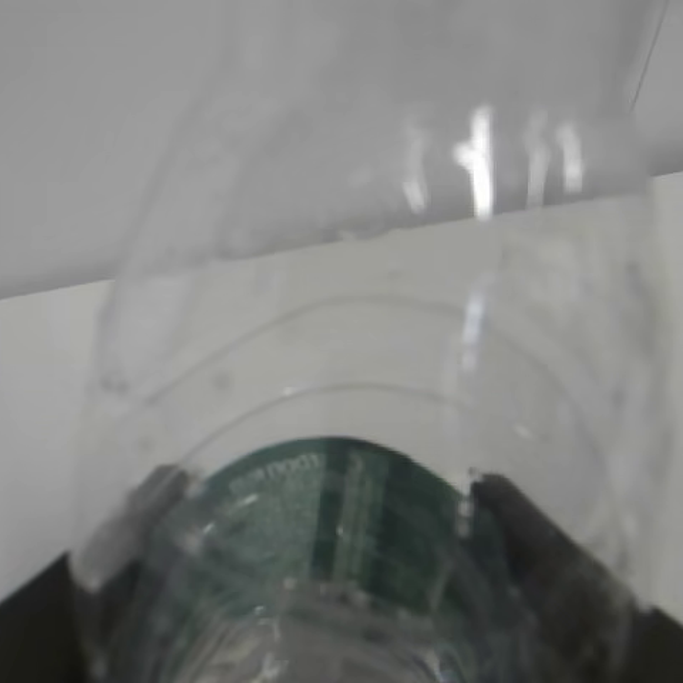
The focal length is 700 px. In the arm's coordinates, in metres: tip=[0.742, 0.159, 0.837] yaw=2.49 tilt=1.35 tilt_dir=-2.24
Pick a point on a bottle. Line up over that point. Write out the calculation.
Bottle: at (349, 285)
Where the gripper would land: below the image
Gap right in the image ≈ 0.015 m
Gap up in the image ≈ 0.208 m
Image right, in the arm's axes = (cos(yaw), sin(yaw)) = (cos(2.49), sin(2.49)) = (-0.795, 0.606)
Image up, in the arm's axes = (-sin(yaw), cos(yaw)) = (-0.606, -0.795)
Move = gap right × image right + gap up × image up = 0.015 × (-0.795, 0.606) + 0.208 × (-0.606, -0.795) = (-0.138, -0.156) m
Target = tip + move = (0.742, 0.159) + (-0.138, -0.156) = (0.604, 0.003) m
Distance to move = √((-0.138)² + (-0.156)²) = 0.208 m
Lined up before moving (within 0.02 m)? 0.208 ≥ 0.02, so no
